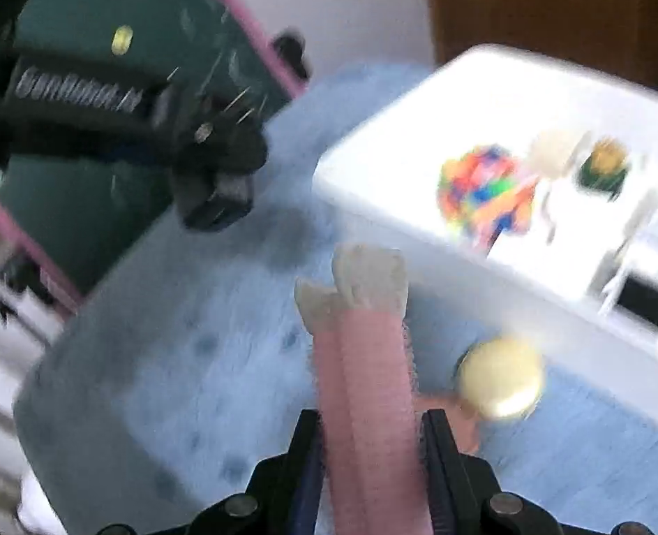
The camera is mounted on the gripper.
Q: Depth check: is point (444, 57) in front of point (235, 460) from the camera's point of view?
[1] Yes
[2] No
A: 2
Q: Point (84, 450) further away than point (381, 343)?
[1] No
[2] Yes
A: 2
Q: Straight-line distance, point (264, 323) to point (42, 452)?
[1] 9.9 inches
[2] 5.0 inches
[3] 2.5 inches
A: 1
